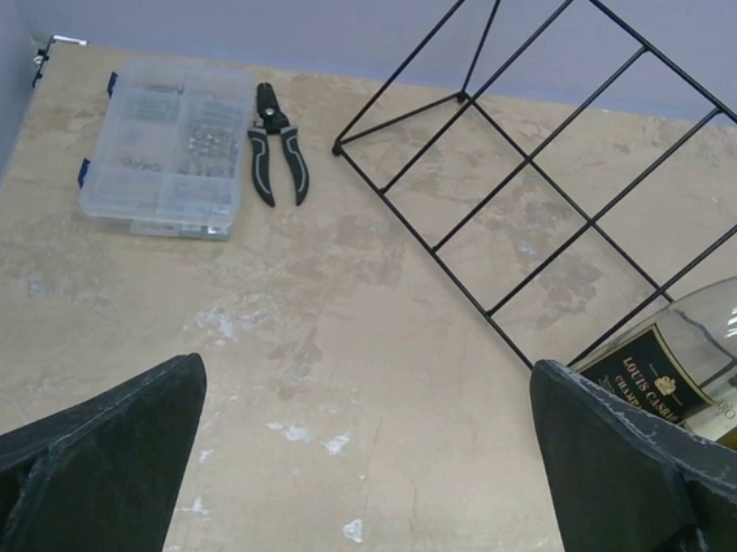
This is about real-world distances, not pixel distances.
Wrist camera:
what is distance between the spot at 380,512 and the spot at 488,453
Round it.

Around 11 centimetres.

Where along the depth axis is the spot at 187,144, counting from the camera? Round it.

57 centimetres.

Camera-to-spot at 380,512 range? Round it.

It's about 46 centimetres away.

